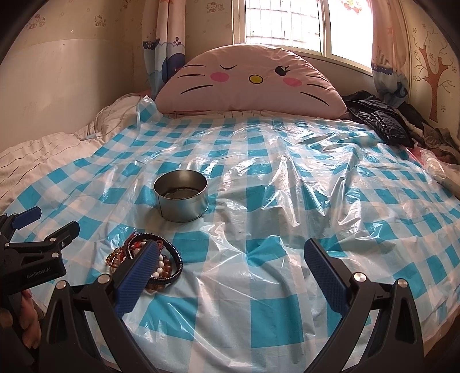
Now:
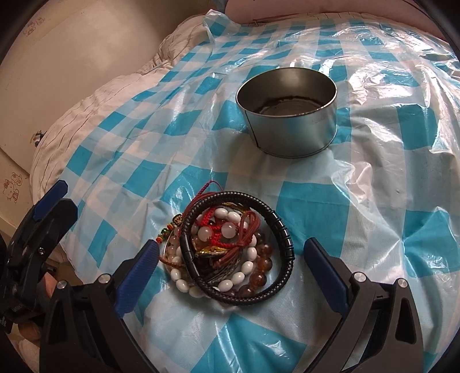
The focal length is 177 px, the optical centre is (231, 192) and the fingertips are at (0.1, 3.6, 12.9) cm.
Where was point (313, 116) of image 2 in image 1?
[191, 199]
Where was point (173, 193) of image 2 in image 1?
[113, 237]
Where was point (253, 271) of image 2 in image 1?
[162, 271]
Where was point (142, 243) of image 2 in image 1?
[95, 262]
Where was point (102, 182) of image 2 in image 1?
[51, 223]
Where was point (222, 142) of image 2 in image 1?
[141, 212]
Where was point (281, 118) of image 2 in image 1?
[175, 200]
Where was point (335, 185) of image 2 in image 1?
[202, 232]
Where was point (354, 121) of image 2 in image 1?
[218, 201]
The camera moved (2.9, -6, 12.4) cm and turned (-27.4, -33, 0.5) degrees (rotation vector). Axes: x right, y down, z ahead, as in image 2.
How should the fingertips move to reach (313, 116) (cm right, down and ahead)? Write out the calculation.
In image 1: (191, 199)
Lens distortion: too large to triangulate
Depth by eye ≈ 11.4 cm
Right of the camera ≈ 6.2 cm
Down from the camera ≈ -5.7 cm
Offset = (right, down, depth) - fingertips = (6.2, -5.7, 11.4) - (0.1, 3.6, 12.9) = (6.1, -9.3, -1.5) cm
Between the fingers? no
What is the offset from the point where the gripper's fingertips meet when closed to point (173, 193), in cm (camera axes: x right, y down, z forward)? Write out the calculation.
In image 1: (113, 237)
Lens distortion: too large to triangulate
Depth by eye ≈ 16.9 cm
Right of the camera ≈ -5.7 cm
Down from the camera ≈ 0.1 cm
Offset = (right, down, depth) - fingertips = (-5.7, 0.1, 16.9) - (0.1, 3.6, 12.9) = (-5.8, -3.5, 4.0) cm
Between the fingers? no
